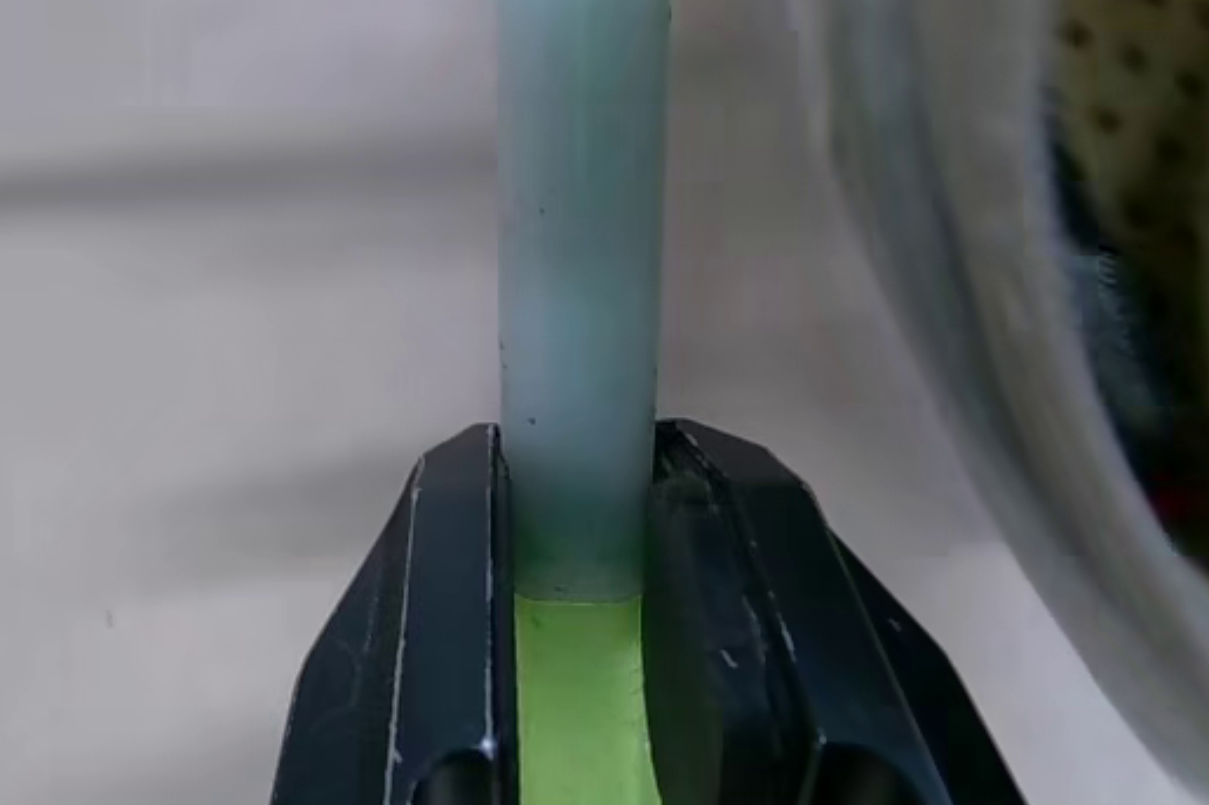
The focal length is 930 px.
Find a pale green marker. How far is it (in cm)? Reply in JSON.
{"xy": [583, 158], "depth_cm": 7.6}
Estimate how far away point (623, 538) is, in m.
0.086
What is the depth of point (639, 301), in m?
0.082
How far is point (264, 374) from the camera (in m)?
0.112
